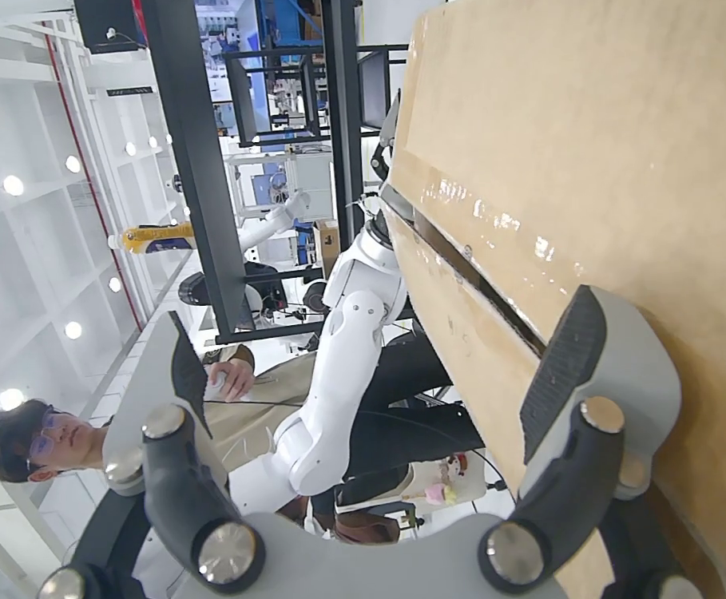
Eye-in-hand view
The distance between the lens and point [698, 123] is 3 in.
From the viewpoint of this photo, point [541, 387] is 3 in away.
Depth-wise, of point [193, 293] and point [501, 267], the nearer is point [501, 267].
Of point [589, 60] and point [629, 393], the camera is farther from point [589, 60].
